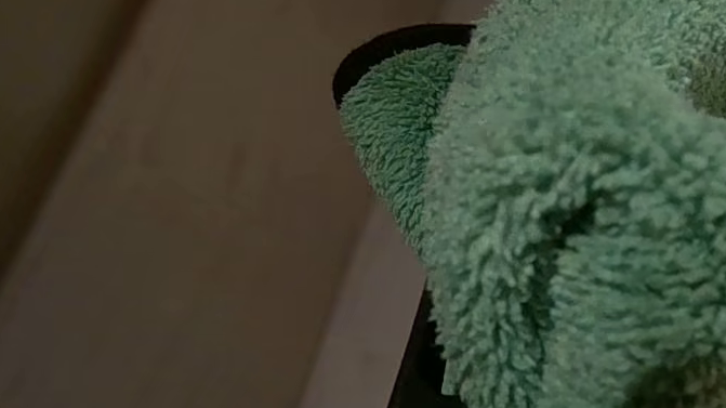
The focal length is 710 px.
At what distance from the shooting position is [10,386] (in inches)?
11.13

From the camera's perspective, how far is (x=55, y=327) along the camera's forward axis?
0.961 feet

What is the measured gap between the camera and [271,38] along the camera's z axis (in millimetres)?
365

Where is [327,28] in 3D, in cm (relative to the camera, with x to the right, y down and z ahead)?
(-1.7, -9.4, 38.7)

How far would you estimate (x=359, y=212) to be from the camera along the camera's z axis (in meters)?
0.40

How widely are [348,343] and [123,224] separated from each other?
123 millimetres

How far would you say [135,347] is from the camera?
31.2 cm

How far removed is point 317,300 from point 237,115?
4.04 inches

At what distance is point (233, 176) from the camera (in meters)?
0.35

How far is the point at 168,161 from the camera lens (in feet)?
1.07

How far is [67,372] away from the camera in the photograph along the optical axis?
11.60 inches

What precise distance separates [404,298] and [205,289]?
9.3 centimetres

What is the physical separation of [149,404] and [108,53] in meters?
0.15

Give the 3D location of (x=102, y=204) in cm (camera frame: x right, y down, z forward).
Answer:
(-10.5, 0.0, 30.8)

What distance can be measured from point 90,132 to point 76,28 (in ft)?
0.15

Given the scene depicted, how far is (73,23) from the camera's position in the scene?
31.7cm

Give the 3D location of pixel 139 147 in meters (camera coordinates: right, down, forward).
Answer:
(-0.094, -0.024, 0.319)
